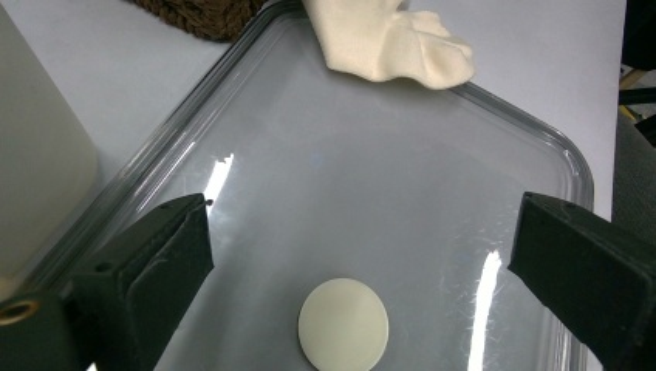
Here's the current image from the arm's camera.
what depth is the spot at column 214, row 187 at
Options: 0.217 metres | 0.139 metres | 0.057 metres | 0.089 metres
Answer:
0.139 metres
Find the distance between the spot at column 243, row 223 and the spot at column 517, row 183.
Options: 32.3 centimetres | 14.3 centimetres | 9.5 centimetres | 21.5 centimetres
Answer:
14.3 centimetres
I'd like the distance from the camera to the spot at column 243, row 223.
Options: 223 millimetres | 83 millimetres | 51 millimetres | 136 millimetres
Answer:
136 millimetres
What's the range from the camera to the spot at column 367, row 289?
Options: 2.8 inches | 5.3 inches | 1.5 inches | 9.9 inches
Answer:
5.3 inches
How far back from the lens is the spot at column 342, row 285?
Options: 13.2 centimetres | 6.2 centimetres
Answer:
13.2 centimetres
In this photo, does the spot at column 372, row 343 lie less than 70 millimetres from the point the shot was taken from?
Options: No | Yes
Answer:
No
